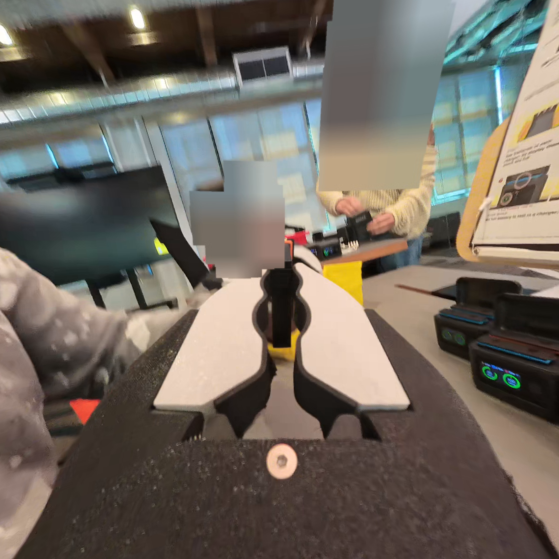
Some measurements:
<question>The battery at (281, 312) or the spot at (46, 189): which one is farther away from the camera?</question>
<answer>the spot at (46, 189)</answer>
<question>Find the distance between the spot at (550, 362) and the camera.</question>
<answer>about 20.8 centimetres</answer>
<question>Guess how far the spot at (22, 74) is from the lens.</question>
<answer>about 289.0 centimetres</answer>
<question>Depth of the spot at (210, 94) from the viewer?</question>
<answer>about 321.0 centimetres</answer>
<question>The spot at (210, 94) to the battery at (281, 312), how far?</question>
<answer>about 393.8 centimetres</answer>
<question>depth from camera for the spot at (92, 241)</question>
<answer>about 253.3 centimetres</answer>
